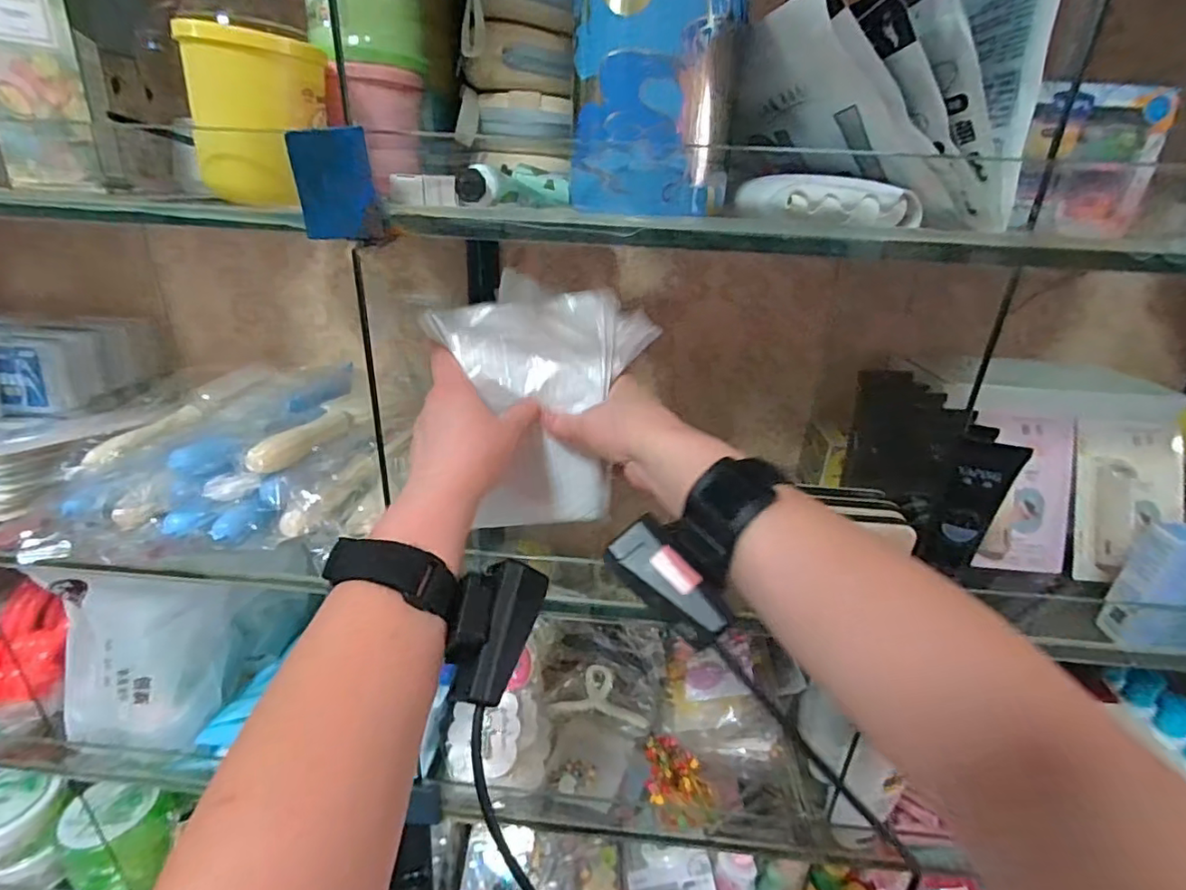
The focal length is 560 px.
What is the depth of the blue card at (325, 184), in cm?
29.4
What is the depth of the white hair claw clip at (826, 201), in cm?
31.9
